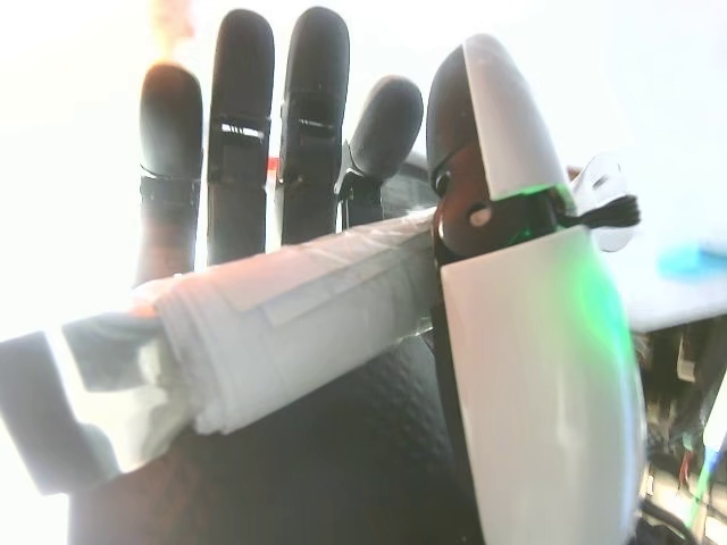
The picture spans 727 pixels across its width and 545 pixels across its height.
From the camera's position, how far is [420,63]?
197mm

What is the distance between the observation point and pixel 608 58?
0.547 feet

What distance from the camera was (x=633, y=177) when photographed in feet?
0.828

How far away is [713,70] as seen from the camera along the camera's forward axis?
156mm

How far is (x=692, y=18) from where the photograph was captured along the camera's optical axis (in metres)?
0.138

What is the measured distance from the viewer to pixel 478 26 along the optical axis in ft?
0.553

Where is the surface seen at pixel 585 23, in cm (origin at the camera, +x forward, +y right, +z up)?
(15.2, 9.8, 12.0)

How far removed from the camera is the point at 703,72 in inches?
6.25

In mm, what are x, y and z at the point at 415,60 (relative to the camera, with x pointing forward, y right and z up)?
(196, 28, 128)

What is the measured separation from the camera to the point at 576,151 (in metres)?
0.242

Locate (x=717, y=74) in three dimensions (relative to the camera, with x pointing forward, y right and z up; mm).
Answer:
(158, 167, 103)

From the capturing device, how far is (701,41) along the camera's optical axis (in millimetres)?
145
